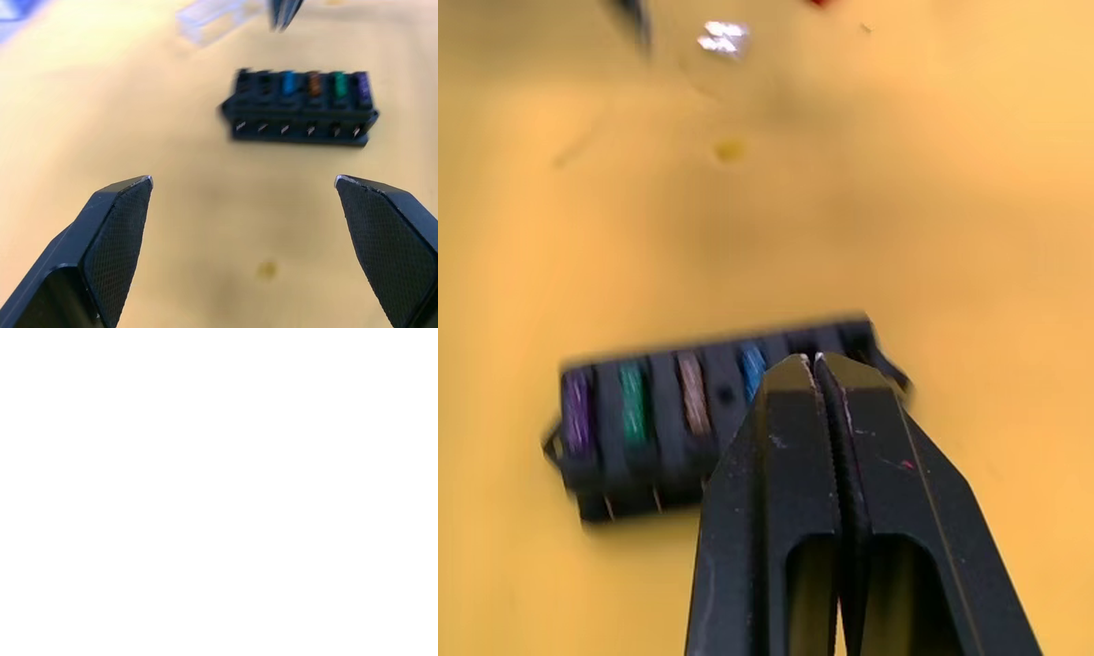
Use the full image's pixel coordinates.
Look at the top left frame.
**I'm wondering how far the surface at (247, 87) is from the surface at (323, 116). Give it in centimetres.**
I'd say 5.3 centimetres.

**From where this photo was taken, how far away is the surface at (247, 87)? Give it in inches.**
The surface at (247, 87) sits about 7.1 inches away.

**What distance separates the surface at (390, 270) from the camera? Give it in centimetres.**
Depth: 7.0 centimetres.

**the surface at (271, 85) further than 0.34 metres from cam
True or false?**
False.

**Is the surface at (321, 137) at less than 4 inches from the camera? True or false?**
False.

